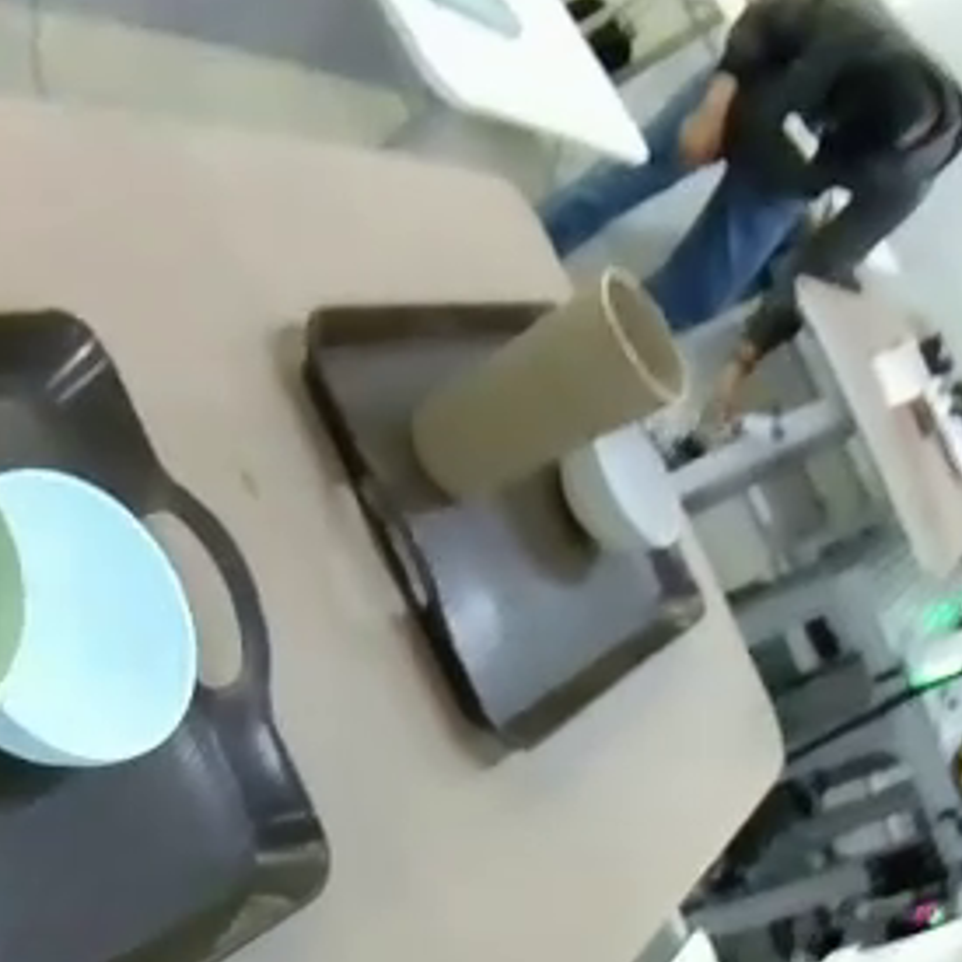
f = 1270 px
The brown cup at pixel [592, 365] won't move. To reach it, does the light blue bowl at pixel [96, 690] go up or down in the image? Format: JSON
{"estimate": "up"}
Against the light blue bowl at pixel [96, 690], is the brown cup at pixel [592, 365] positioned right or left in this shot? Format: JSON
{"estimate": "right"}
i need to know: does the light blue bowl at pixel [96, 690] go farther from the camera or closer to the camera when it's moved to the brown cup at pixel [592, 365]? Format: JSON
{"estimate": "farther"}
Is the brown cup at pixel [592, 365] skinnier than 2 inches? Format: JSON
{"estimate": false}
